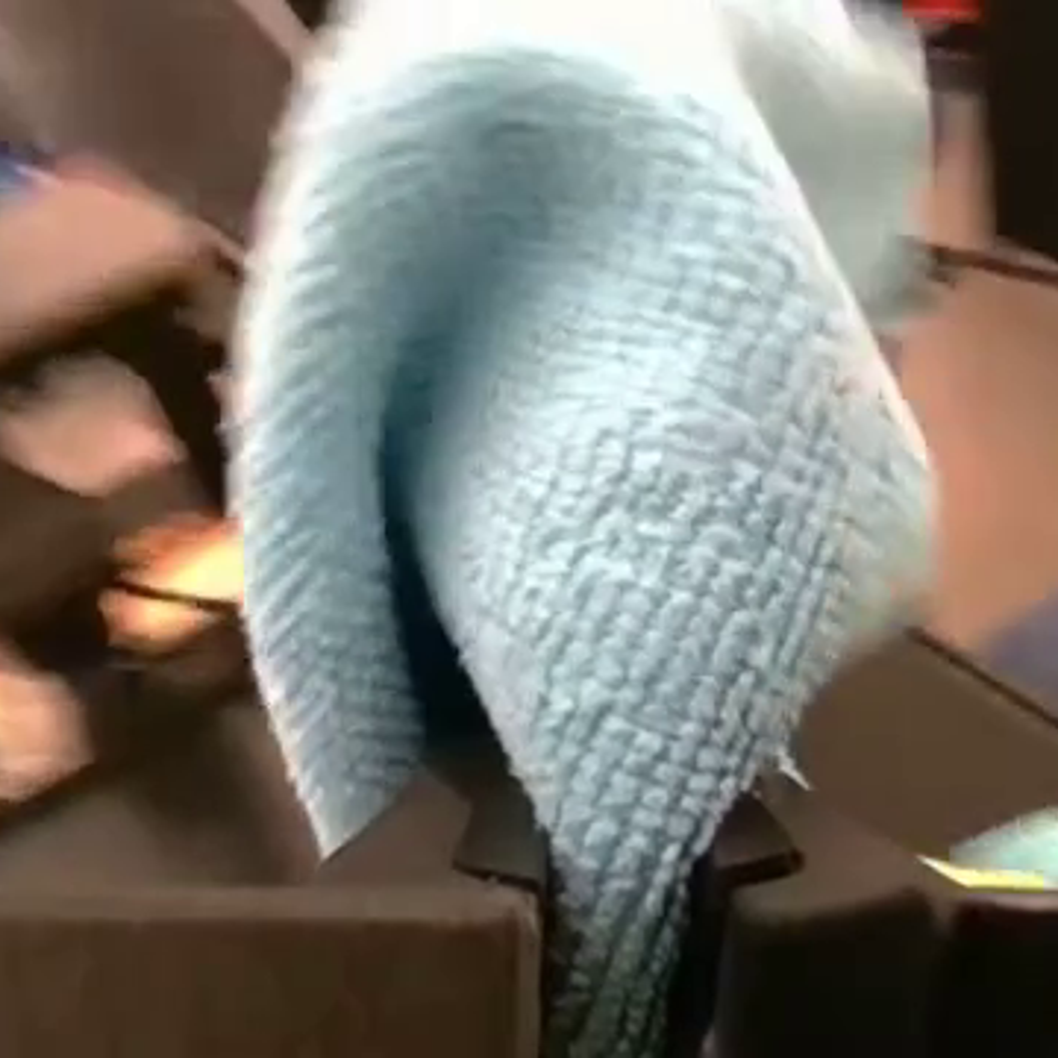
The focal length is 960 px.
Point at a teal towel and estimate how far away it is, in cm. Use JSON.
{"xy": [633, 839], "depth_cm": 7.1}
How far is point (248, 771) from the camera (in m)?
0.516
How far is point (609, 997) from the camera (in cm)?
7.2
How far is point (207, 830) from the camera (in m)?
0.493
